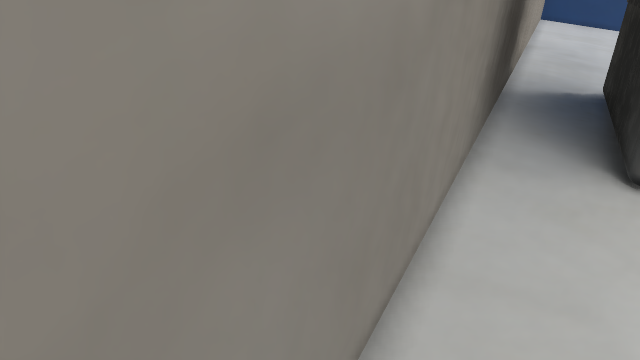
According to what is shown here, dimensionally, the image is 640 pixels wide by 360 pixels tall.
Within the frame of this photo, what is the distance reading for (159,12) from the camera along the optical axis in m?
0.163

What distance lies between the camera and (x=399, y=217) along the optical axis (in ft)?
2.030

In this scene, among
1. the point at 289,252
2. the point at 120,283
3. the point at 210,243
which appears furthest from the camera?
the point at 289,252

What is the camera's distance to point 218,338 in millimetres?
254

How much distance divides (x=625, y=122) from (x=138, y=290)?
1.402 m

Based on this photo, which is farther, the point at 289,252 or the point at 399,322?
the point at 399,322

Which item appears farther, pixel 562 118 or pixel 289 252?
pixel 562 118

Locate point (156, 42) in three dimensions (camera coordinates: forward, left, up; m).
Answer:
(0.165, 0.044, 0.037)

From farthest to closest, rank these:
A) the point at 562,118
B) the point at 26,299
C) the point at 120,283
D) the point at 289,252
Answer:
1. the point at 562,118
2. the point at 289,252
3. the point at 120,283
4. the point at 26,299

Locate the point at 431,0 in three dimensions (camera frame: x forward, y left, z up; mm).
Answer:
(507, -93, 149)

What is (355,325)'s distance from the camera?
534 millimetres

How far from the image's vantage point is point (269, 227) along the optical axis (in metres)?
0.279

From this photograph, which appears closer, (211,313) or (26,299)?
(26,299)

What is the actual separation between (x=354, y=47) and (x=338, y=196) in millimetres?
94

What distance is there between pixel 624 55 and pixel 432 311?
1314mm

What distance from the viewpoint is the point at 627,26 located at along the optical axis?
1775 millimetres

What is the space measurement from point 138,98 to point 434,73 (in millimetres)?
482

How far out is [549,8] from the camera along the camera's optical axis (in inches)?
181.74

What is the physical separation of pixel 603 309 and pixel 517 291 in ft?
0.334

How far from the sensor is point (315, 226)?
0.347 m

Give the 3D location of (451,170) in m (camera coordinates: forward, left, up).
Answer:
(1.002, -0.216, 0.016)

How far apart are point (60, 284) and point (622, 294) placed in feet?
2.556

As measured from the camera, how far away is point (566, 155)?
4.359 feet
